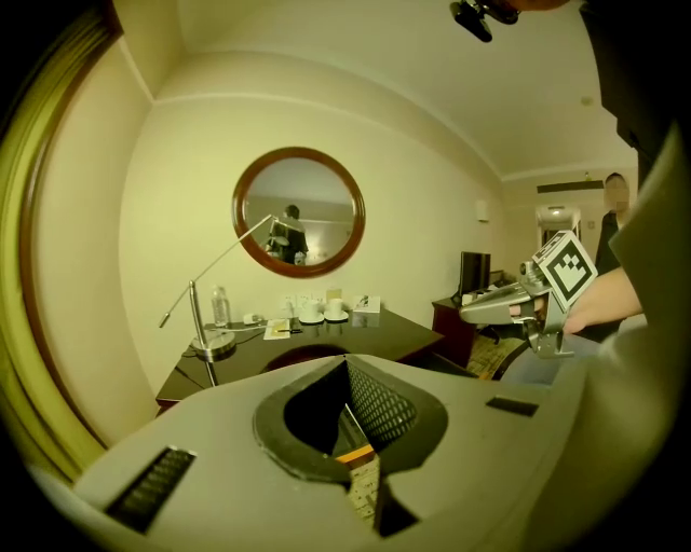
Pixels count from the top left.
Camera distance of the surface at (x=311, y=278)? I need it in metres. About 0.972 m
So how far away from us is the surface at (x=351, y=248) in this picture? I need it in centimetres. About 104.5 cm
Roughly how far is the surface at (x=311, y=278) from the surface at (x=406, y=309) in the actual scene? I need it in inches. About 33.6 in
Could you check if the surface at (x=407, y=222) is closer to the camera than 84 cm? No
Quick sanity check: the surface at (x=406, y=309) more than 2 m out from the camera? No
